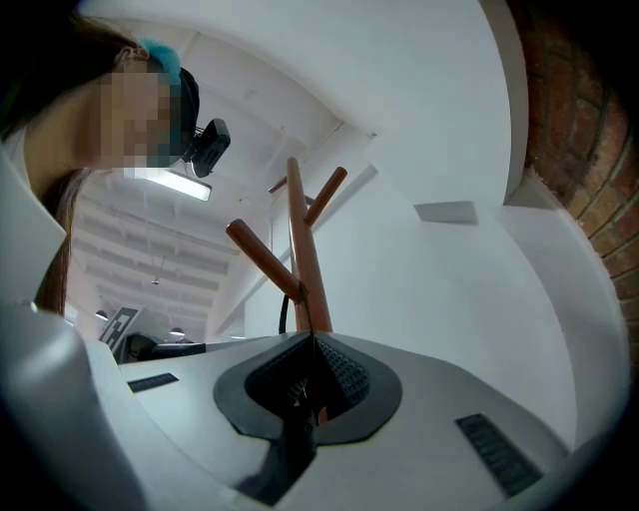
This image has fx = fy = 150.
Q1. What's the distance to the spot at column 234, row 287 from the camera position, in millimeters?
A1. The spot at column 234, row 287 sits about 2427mm away.

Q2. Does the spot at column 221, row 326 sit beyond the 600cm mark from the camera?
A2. no

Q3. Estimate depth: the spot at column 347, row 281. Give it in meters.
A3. Approximately 0.769m.

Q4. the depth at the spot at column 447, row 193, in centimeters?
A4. Looks like 39.1cm.

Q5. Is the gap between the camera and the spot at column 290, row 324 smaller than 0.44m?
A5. no

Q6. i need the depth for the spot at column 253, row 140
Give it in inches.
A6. Around 53.3in.

